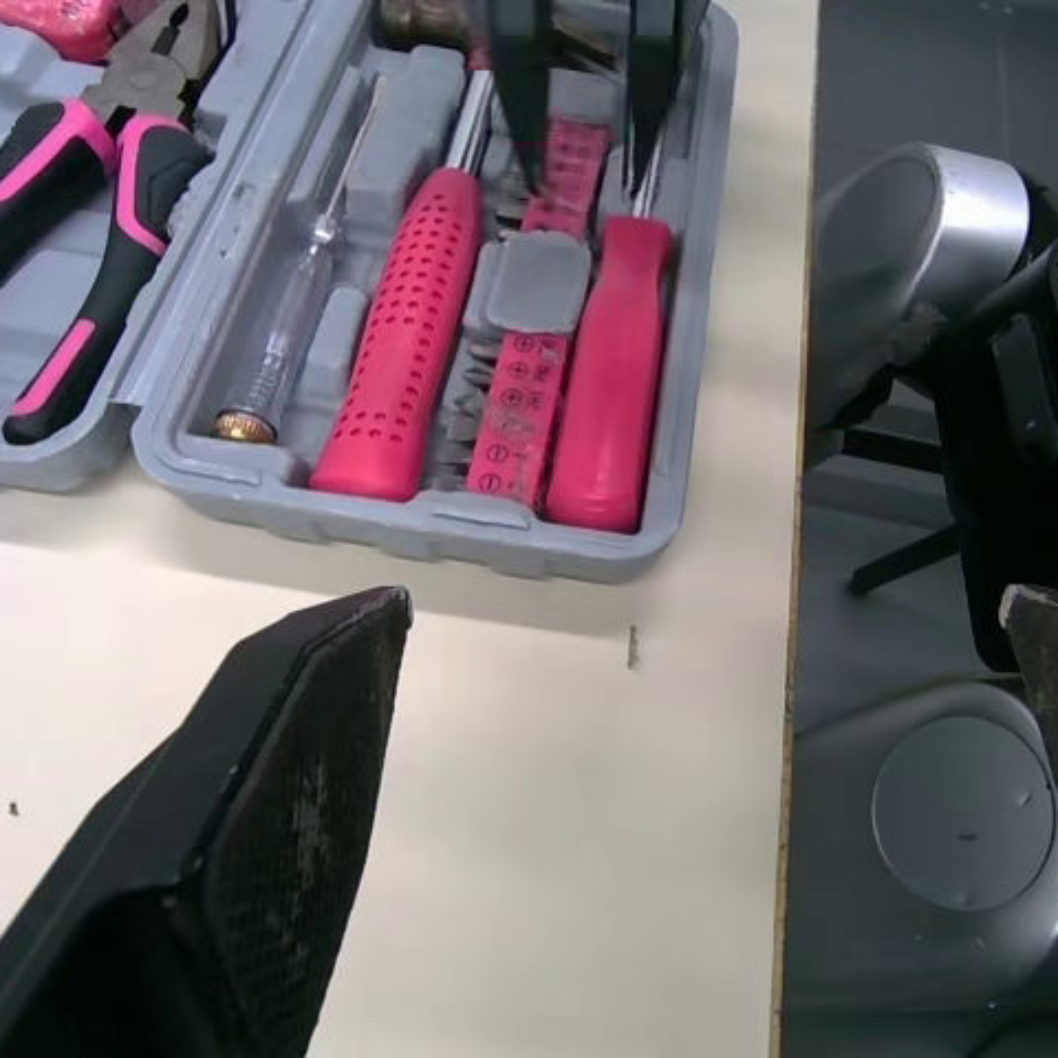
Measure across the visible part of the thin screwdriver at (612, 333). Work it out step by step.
Real size ~ 2.1 cm
Edge pixels: (580, 329), (662, 340)
Size in the image = sqrt((662 - 580)**2 + (340 - 329)**2) = 83 px
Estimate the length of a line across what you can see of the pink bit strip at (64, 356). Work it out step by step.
Real size ~ 2.7 cm
Edge pixels: (20, 416), (90, 322)
Size in the image = sqrt((90 - 20)**2 + (416 - 322)**2) = 117 px
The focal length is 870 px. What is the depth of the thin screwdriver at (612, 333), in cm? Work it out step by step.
Depth = focal length * real size / size in the image = 870 * 2.1 / 83 = 22.0 cm
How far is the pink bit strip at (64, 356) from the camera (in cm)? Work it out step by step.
Depth = focal length * real size / size in the image = 870 * 2.7 / 117 = 20.1 cm
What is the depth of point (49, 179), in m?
0.220
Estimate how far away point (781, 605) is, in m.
0.213
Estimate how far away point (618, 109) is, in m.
0.257
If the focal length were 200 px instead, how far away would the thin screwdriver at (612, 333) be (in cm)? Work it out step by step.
Depth = focal length * real size / size in the image = 200 * 2.1 / 83 = 5.1 cm
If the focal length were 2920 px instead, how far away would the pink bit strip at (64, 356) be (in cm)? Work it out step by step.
Depth = focal length * real size / size in the image = 2920 * 2.7 / 117 = 67.4 cm
